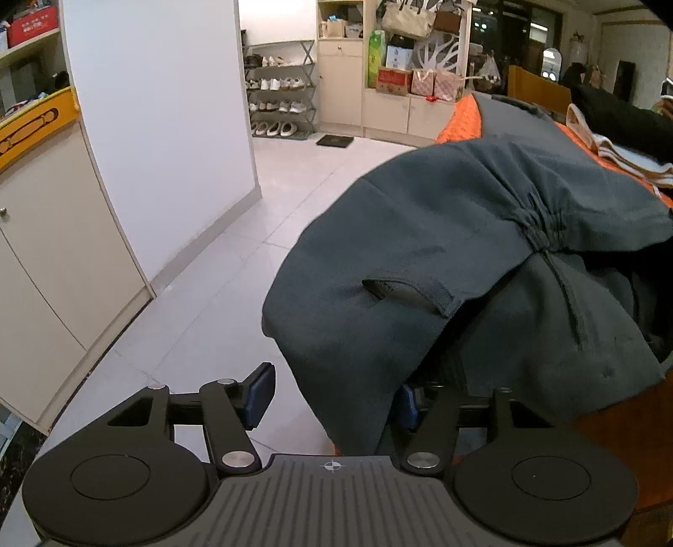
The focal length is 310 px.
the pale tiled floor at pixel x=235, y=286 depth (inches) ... 48.2
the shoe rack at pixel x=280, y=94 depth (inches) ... 93.2
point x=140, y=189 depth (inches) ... 37.9
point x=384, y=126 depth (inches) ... 91.8
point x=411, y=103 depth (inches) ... 82.6
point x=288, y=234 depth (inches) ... 57.2
